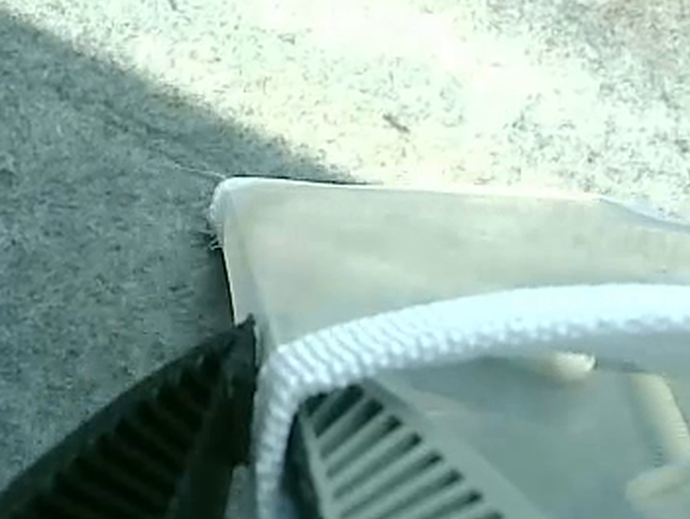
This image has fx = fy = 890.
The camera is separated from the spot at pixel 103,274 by 302 millimetres.
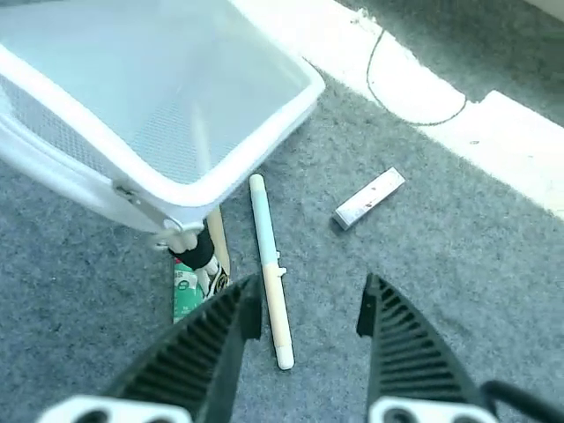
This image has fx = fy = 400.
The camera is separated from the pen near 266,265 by 282 millimetres.
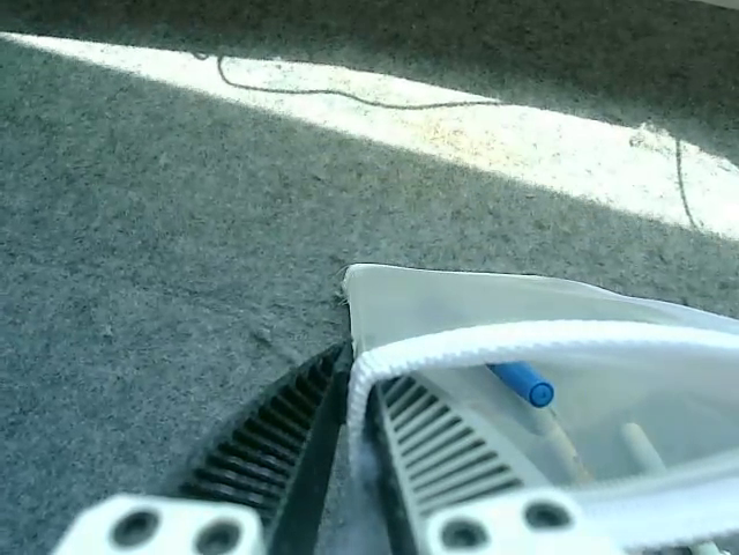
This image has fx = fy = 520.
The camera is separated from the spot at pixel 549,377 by 279 millimetres.
